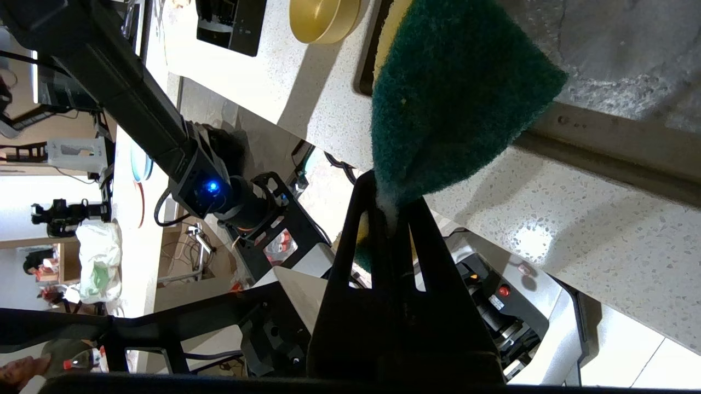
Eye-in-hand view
The range from the camera to pixel (582, 48) is 48 centimetres.
The range from the camera to pixel (506, 164) is 36 centimetres.
The range from the camera to pixel (28, 270) is 404 centimetres.
The range from the camera to pixel (239, 56) is 79 centimetres.
The range from the camera to pixel (540, 29) is 52 centimetres.
